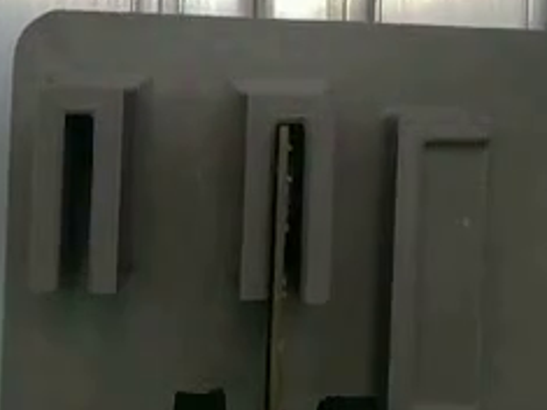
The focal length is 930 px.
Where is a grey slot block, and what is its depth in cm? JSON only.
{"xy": [438, 257], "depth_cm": 17.0}
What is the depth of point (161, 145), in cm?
17.9
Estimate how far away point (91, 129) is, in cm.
16.2
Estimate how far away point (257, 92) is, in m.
0.16
